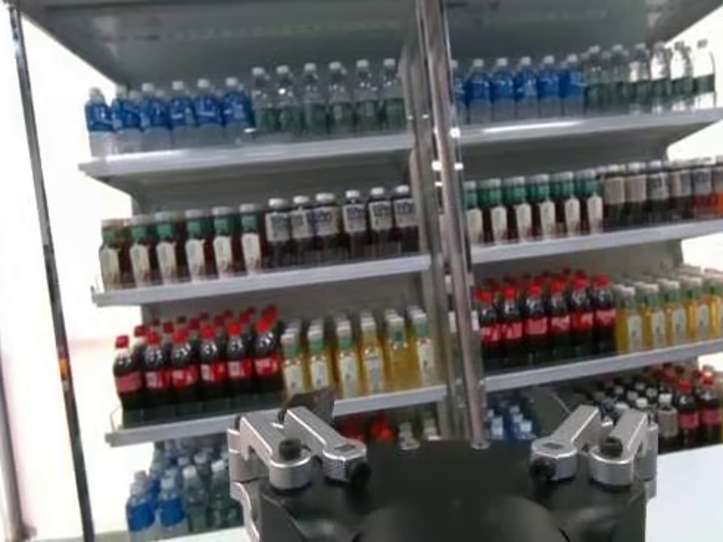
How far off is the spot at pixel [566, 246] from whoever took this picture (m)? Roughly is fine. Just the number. 1.3
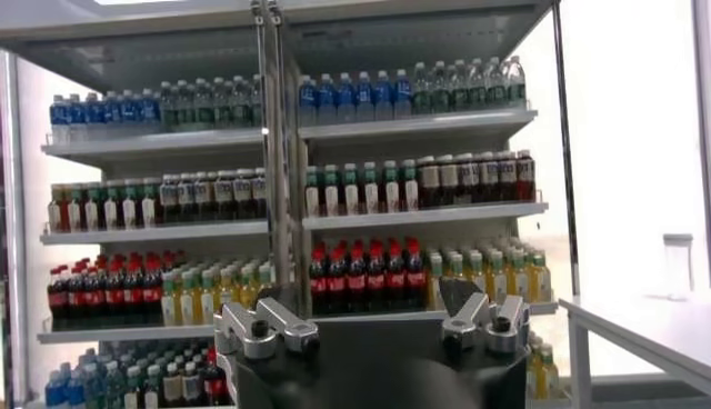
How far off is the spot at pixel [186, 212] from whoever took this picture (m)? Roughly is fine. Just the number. 1.4
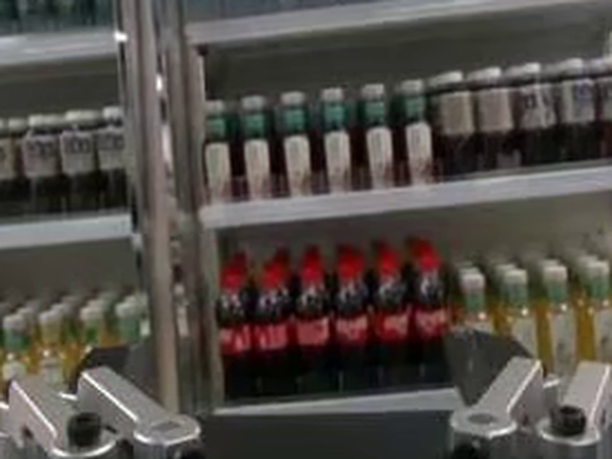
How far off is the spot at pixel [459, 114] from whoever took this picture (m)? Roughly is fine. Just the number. 1.3
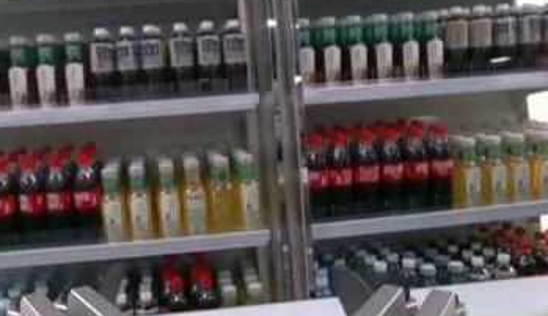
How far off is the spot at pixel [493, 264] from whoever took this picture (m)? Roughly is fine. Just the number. 1.5
